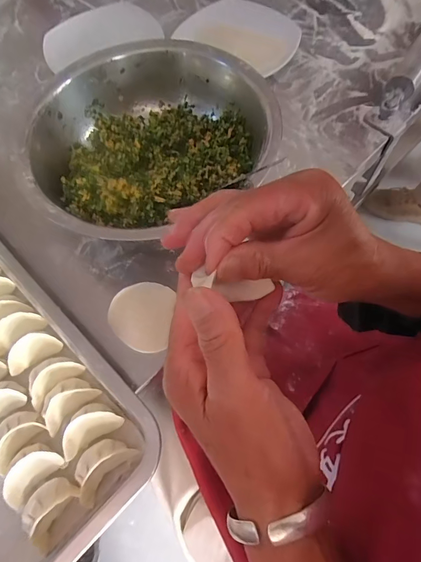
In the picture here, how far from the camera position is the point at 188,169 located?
408mm

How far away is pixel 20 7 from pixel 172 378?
0.804 m

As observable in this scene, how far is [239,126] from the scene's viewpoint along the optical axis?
438 mm

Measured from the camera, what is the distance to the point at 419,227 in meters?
1.148

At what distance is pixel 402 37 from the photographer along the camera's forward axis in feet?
1.846

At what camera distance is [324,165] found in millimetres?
461

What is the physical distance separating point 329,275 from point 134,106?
412mm

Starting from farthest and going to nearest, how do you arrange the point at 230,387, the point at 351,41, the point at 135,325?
the point at 351,41 > the point at 135,325 > the point at 230,387

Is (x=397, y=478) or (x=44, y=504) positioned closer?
(x=397, y=478)

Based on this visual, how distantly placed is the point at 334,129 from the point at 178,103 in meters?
0.216

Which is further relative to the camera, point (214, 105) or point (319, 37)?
point (319, 37)

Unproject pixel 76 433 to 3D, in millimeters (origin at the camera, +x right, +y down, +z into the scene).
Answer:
(-117, 134, 314)

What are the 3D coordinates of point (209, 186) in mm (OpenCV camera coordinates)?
(-1, -106, 402)

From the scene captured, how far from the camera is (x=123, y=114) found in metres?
0.490

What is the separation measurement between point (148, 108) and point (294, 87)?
0.216 metres

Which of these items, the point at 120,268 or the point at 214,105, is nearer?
the point at 120,268

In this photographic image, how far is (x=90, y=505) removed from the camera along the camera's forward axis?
0.999 feet

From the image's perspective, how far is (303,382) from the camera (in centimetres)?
37.9

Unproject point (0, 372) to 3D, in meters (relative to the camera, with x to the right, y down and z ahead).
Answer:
(-0.206, 0.089, 0.350)

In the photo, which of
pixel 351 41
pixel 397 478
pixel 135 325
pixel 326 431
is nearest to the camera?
pixel 397 478

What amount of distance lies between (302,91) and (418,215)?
2.586 feet

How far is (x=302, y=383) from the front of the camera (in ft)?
1.234

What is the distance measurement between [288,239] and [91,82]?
1.286 feet
